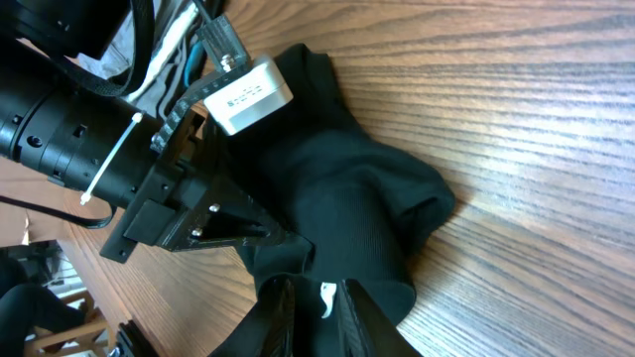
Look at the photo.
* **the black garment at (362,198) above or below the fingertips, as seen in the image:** Above.
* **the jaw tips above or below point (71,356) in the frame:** Above.
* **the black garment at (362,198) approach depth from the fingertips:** 0.125 metres.
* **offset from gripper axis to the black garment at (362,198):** 0.032 metres to the right / 0.035 metres down.
